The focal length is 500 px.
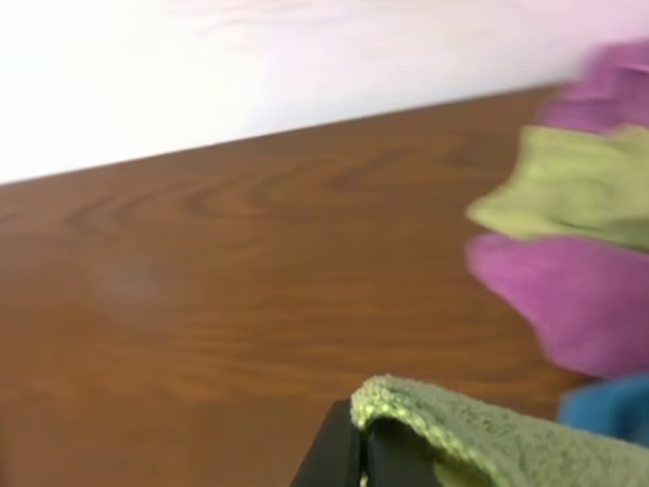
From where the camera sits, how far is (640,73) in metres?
0.431

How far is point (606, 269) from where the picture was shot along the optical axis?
0.342 m

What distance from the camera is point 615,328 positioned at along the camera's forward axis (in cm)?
32.4

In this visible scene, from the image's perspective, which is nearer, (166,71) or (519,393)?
(519,393)

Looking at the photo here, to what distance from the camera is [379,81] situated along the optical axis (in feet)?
1.928

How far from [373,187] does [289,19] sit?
0.670ft

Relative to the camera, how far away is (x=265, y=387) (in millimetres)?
454

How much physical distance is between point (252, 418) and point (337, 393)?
0.080m

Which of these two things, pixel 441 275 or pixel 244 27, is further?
pixel 244 27

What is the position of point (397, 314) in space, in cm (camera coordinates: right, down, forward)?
(6.6, 6.4, 44.5)

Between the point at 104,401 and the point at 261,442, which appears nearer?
the point at 261,442

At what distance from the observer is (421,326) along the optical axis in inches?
16.91

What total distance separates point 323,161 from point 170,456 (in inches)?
13.84

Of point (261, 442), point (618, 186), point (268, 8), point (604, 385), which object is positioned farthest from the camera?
point (268, 8)

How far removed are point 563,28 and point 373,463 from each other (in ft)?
1.800

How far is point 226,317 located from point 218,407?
0.093 metres

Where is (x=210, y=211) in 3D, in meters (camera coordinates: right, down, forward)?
(-0.138, -0.040, 0.627)

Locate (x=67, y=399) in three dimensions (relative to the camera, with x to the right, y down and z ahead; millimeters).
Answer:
(-268, 163, 537)

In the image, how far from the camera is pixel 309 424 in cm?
41.8

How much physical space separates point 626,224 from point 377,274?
216mm

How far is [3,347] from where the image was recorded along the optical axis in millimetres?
624

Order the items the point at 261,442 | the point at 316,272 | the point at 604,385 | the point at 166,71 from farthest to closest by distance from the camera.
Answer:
the point at 166,71 > the point at 316,272 > the point at 261,442 > the point at 604,385

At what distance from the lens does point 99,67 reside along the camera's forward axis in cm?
65.9
